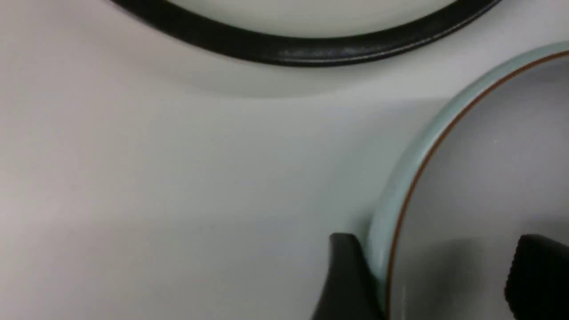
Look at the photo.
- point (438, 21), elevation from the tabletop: 2 cm.
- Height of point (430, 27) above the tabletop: 2 cm.
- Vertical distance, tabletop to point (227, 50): 2 cm.
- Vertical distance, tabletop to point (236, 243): 0 cm.
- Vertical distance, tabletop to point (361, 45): 2 cm.
